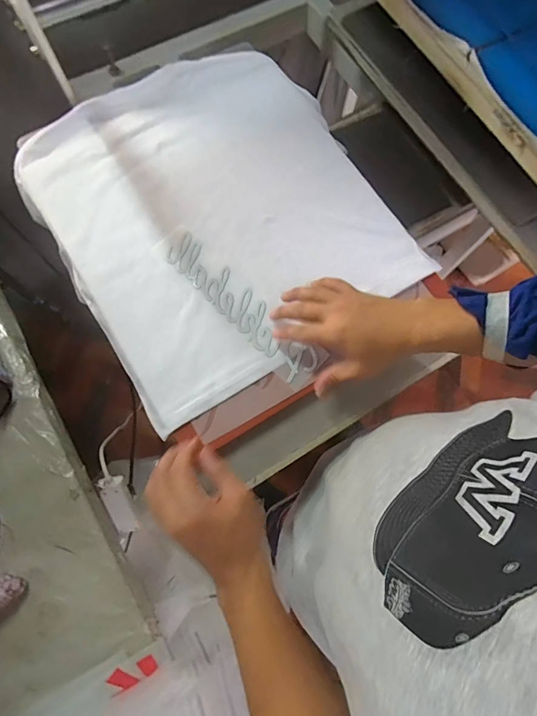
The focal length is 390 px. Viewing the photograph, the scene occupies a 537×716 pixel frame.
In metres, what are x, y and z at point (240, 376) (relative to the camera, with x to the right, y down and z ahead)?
(-0.034, 0.023, 0.472)

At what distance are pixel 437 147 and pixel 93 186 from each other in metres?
0.525

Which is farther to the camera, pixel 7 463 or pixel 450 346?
pixel 7 463

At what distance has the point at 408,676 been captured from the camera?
19.0cm

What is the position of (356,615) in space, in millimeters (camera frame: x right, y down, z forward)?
(59, 173, 259)

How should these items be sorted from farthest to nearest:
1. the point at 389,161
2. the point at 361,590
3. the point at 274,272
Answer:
the point at 389,161 → the point at 274,272 → the point at 361,590

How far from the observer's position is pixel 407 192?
686 mm

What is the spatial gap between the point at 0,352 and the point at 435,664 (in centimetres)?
66.4

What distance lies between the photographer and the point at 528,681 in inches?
5.89

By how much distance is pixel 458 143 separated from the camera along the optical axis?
23.10 inches

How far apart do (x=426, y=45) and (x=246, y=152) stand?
278 millimetres

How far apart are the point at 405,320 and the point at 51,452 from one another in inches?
20.60

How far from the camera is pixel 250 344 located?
0.484 metres

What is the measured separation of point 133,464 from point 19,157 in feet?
2.160

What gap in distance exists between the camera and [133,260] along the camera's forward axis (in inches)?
19.70

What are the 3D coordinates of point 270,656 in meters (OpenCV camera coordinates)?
(0.002, 0.244, 0.316)

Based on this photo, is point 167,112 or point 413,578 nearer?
point 413,578

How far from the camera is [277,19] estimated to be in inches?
33.33

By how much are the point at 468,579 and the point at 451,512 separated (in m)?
0.052

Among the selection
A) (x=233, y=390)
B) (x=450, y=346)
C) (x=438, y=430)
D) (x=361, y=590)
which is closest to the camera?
(x=361, y=590)

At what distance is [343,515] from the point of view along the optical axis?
36.2cm

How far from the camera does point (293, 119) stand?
56.0cm
